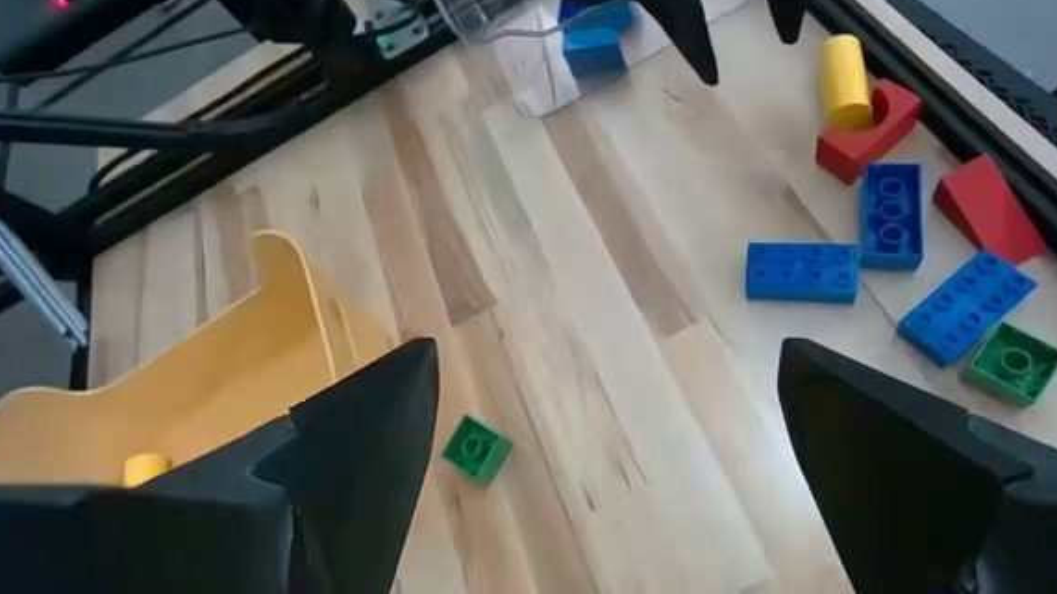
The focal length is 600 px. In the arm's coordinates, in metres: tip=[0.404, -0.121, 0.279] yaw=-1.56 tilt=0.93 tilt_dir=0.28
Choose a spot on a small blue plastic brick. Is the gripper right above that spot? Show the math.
Small blue plastic brick: at (976, 297)
Spot straight below the gripper: (733, 529)
Gap right in the image ≈ 0.148 m
Gap up in the image ≈ 0.110 m
Image right, in the arm's axes = (cos(yaw), sin(yaw)) = (cos(-1.56), sin(-1.56)) = (0.011, -1.000)
Image up, in the arm's axes = (-sin(yaw), cos(yaw)) = (1.000, 0.011)
Move = gap right × image right + gap up × image up = 0.148 × (0.011, -1.000) + 0.110 × (1.000, 0.011) = (0.112, -0.147) m
Goal = tip + move = (0.404, -0.121) + (0.112, -0.147) = (0.516, -0.268) m
Length of the move = √(0.112² + (-0.147)²) = 0.185 m
Lined up (within 0.02 m)? 0.185 ≥ 0.02, so no
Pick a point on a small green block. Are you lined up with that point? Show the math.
Small green block: at (1017, 361)
Spot straight below the gripper: (733, 529)
Gap right in the image ≈ 0.158 m
Gap up in the image ≈ 0.073 m
Image right, in the arm's axes = (cos(yaw), sin(yaw)) = (cos(-1.56), sin(-1.56)) = (0.011, -1.000)
Image up, in the arm's axes = (-sin(yaw), cos(yaw)) = (1.000, 0.011)
Move = gap right × image right + gap up × image up = 0.158 × (0.011, -1.000) + 0.073 × (1.000, 0.011) = (0.075, -0.157) m
Goal = tip + move = (0.404, -0.121) + (0.075, -0.157) = (0.479, -0.278) m
Length of the move = √(0.075² + (-0.157)²) = 0.174 m
Lined up (within 0.02 m)? 0.174 ≥ 0.02, so no
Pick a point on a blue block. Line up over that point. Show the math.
Blue block: at (889, 217)
Spot straight below the gripper: (733, 529)
Gap right in the image ≈ 0.118 m
Gap up in the image ≈ 0.166 m
Image right, in the arm's axes = (cos(yaw), sin(yaw)) = (cos(-1.56), sin(-1.56)) = (0.011, -1.000)
Image up, in the arm's axes = (-sin(yaw), cos(yaw)) = (1.000, 0.011)
Move = gap right × image right + gap up × image up = 0.118 × (0.011, -1.000) + 0.166 × (1.000, 0.011) = (0.167, -0.116) m
Goal = tip + move = (0.404, -0.121) + (0.167, -0.116) = (0.571, -0.237) m
Length of the move = √(0.167² + (-0.116)²) = 0.203 m
Lined up before moving (within 0.02 m)? 0.203 ≥ 0.02, so no
